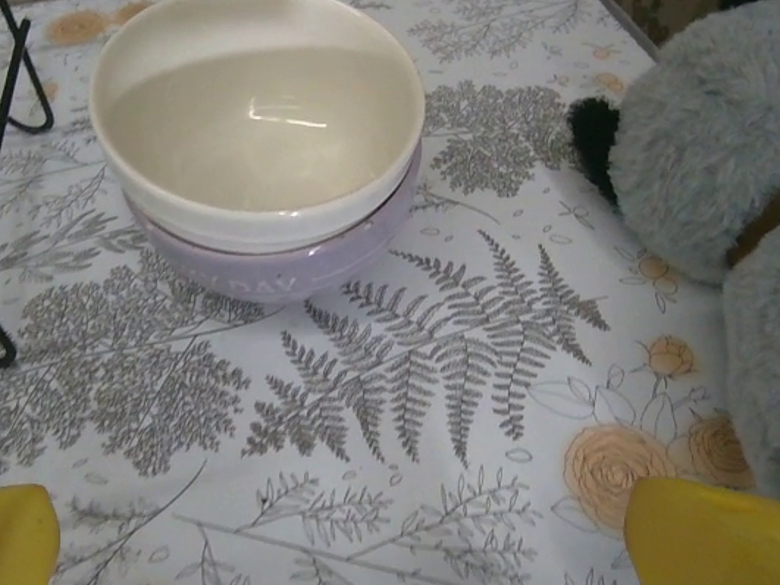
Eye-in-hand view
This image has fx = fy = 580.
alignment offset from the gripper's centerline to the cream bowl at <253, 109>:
34 mm to the left, 38 mm up
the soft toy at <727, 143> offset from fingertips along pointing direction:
131 mm
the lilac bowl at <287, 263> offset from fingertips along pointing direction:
106 mm
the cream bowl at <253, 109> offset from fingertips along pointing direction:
183 mm
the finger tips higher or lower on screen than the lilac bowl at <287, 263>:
lower
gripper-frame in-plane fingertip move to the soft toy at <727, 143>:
137 mm to the right, 34 mm up
